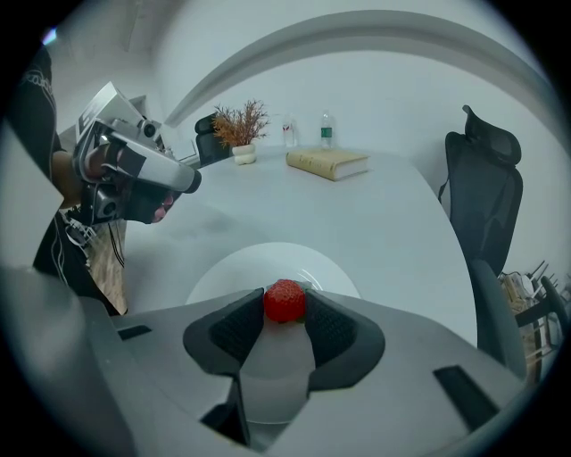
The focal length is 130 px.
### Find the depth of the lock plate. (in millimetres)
I can't tell, because I don't see any lock plate.

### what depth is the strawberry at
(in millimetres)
approx. 98mm

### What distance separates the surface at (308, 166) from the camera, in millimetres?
approx. 360mm

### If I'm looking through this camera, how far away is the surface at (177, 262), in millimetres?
approx. 156mm

